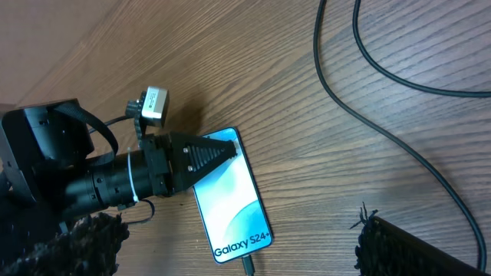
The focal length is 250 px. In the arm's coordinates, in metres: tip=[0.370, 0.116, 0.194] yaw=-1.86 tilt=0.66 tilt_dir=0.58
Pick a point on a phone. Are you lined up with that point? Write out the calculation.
Phone: pixel (238, 230)
Where the gripper would land if lowered vertically: (339, 166)
Offset right in the image ≈ -0.123 m
Offset up in the image ≈ -0.094 m
Image right, in the arm's axes = (cos(yaw), sin(yaw)) = (cos(-1.86), sin(-1.86)) = (-0.285, -0.958)
Image up, in the arm's axes = (-sin(yaw), cos(yaw)) = (0.958, -0.285)
Move = offset right × image right + offset up × image up = -0.123 × (-0.285, -0.958) + (-0.094) × (0.958, -0.285) = (-0.055, 0.145) m
Target = tip + move = (0.370, 0.116) + (-0.055, 0.145) = (0.315, 0.261) m
Distance to move = √((-0.055)² + 0.145²) = 0.155 m
Lined up (within 0.02 m)? 0.155 ≥ 0.02, so no
